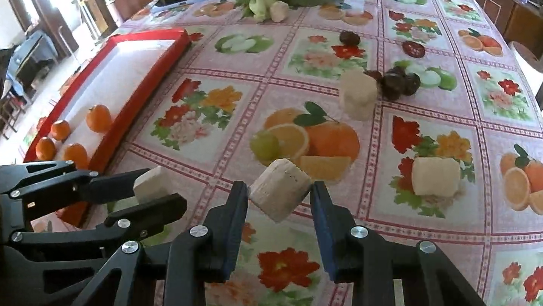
### Measuring horizontal pixel position from the image's left edge, is the pale chunk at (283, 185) nearer to that edge than the orange at (98, 116)?
no

### Told to pick the object farther left in the photo, which should the robot choose: the pale chunk or the orange at (98, 116)?
the orange

### If fog creeps into the image from the bottom edge, which of the orange at (98, 116) or the pale chunk is swallowed first?
the pale chunk

